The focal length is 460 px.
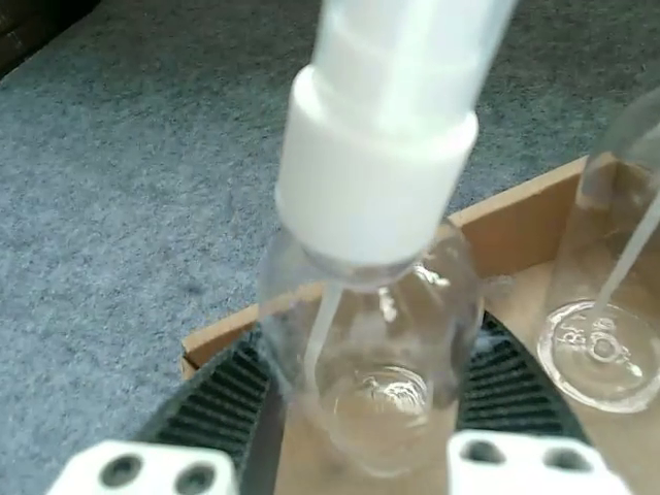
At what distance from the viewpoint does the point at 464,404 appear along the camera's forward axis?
9.6cm

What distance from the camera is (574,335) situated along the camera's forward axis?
156 mm

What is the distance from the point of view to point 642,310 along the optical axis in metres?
0.16

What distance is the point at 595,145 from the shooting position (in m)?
0.20

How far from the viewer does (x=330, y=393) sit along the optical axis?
0.354ft

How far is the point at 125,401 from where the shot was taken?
0.18m

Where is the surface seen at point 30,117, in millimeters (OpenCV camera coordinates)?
(-200, -86, 312)

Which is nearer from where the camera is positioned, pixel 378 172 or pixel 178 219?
pixel 378 172

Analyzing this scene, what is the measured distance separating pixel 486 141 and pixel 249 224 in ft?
0.39

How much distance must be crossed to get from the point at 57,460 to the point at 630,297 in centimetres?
21.0

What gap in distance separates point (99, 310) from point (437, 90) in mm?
190

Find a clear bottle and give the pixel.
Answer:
(365, 340)

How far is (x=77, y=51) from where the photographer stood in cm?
35.4

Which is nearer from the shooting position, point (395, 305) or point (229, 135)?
point (395, 305)

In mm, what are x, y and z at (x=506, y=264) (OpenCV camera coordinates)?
(64, 7, 168)

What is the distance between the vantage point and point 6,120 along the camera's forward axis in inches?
12.46

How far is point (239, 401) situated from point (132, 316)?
12.1 centimetres

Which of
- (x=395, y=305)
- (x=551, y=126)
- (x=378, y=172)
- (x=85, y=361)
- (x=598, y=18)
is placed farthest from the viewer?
(x=598, y=18)
